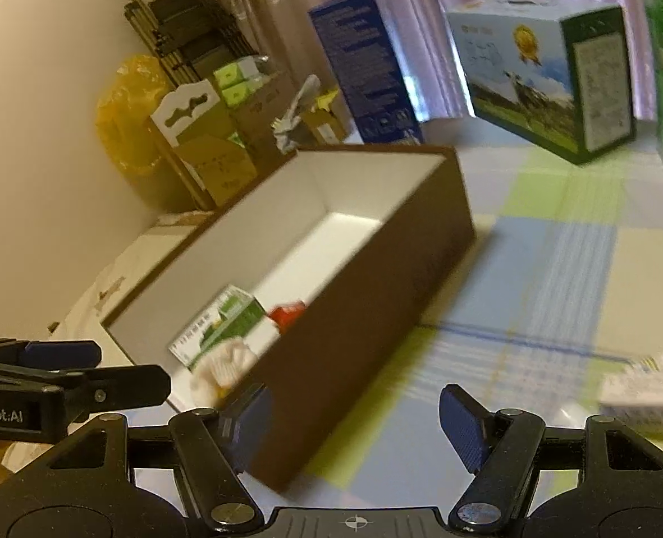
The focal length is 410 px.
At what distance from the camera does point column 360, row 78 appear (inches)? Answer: About 21.4 inches.
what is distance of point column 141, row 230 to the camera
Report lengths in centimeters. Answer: About 174.1 centimeters.
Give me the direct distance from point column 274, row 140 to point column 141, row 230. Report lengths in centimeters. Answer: About 80.1 centimeters.
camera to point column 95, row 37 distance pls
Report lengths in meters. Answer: About 1.379 meters.
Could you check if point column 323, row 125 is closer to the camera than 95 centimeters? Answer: No.
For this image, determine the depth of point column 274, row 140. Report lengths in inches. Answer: About 53.2 inches.
